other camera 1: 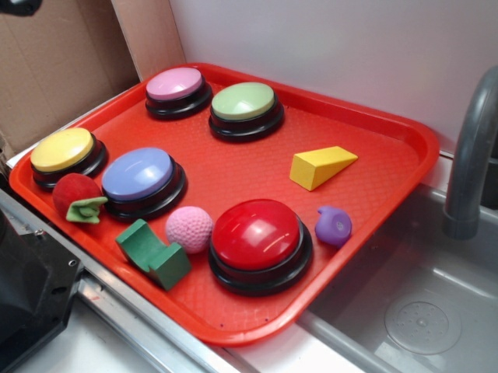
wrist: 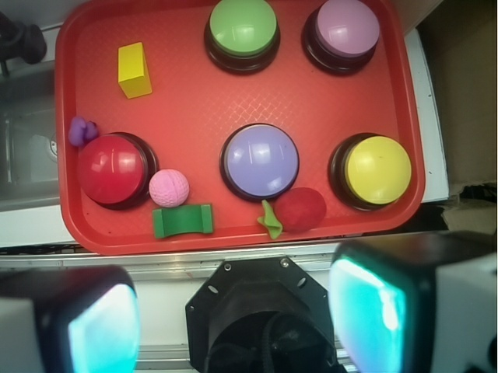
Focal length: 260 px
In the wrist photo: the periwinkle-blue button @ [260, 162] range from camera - 29 cm
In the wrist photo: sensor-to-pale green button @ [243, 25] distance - 29 cm
